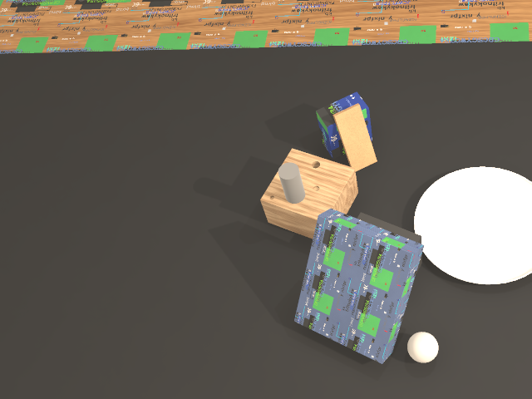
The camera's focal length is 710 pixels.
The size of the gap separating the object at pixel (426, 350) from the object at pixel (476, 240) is 94 mm.
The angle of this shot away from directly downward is 36 deg.
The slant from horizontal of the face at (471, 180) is 18 deg.
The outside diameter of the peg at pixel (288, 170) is 30 mm.
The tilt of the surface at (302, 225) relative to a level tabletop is 90 deg.
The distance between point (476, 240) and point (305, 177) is 263 mm.
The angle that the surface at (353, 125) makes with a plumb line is 25 deg.
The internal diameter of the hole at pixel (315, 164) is 13 mm.
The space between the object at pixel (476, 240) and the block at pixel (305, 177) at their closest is 97 mm.
